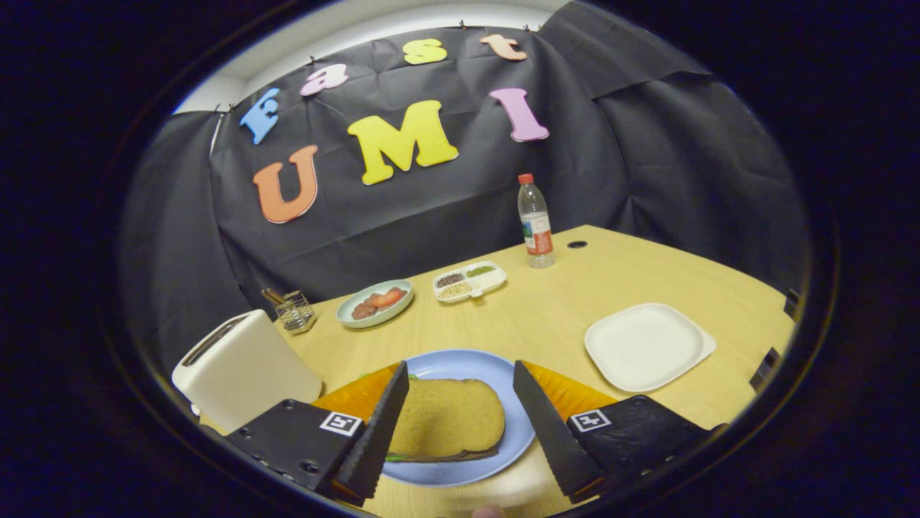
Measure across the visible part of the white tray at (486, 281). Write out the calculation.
Actual size ≈ 17.0 cm
Edges: (434, 292), (503, 271)
Apparent size = √((503 - 434)² + (292 - 271)²) = 72 px
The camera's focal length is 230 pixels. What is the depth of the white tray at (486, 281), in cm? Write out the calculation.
Distance from the camera = focal length · actual size / apparent size = 230 · 17.0 / 72 = 54.3 cm
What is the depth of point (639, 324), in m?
0.237
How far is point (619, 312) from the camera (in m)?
0.274
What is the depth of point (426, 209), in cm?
78.1
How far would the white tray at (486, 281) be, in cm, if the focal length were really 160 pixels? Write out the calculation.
Distance from the camera = focal length · actual size / apparent size = 160 · 17.0 / 72 = 37.8 cm
